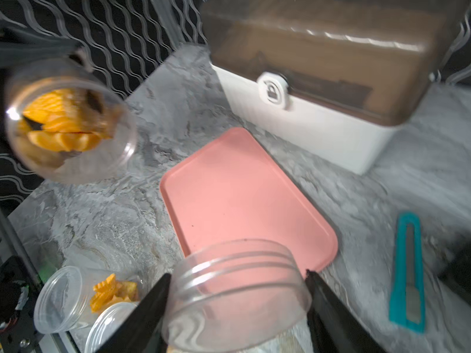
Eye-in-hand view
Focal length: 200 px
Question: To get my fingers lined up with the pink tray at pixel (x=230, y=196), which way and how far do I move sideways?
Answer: Left 0.9 inches

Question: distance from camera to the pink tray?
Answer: Approximately 14.8 inches

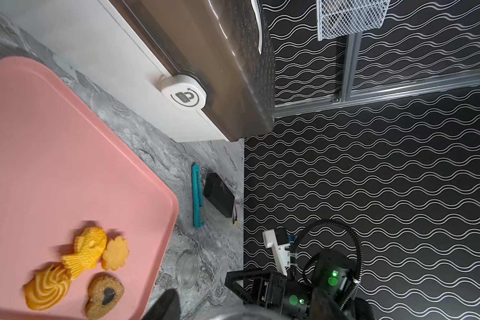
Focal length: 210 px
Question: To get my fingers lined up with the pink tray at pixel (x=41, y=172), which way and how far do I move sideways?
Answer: Left 8.8 inches

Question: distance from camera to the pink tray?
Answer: Approximately 9.2 inches

